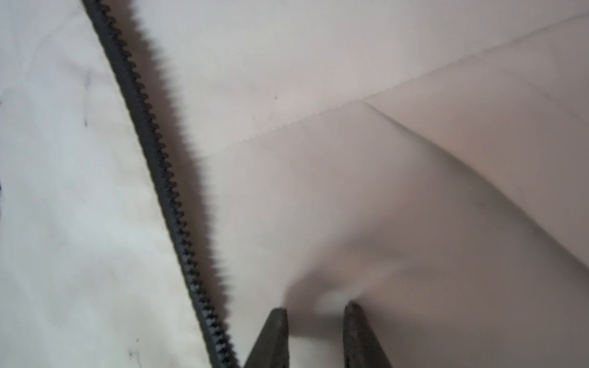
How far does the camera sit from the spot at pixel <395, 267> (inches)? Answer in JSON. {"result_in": 3.6}
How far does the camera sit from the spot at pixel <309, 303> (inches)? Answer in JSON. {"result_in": 4.1}
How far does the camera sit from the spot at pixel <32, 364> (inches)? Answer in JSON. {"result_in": 6.6}
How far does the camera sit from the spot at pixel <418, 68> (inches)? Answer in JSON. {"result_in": 3.2}
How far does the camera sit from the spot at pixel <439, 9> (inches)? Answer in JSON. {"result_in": 3.0}
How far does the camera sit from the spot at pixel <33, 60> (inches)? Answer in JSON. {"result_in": 5.2}
